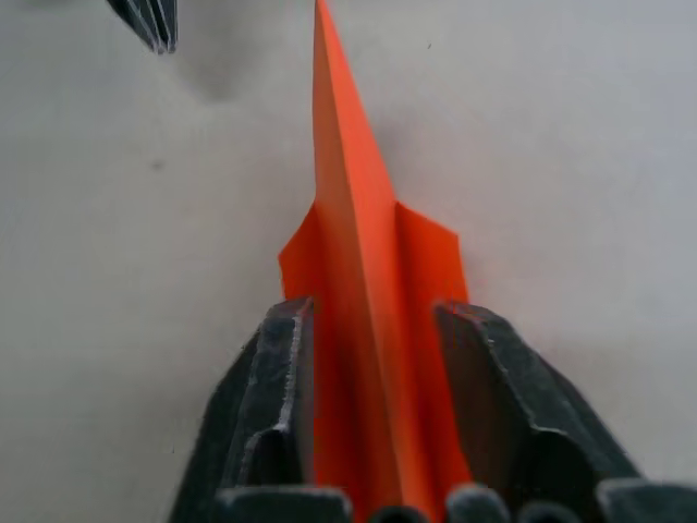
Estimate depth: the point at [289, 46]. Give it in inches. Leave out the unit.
6.0
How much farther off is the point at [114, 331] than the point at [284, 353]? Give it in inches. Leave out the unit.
2.1
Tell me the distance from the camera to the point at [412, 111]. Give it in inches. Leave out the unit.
5.5
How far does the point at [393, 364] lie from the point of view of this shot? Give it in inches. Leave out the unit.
3.5
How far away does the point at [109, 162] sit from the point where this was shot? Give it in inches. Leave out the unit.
5.4
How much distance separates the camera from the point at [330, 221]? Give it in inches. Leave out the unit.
4.1
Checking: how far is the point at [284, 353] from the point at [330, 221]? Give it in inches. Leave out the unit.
1.7
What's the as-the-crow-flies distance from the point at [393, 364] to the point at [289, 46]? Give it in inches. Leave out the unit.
4.7
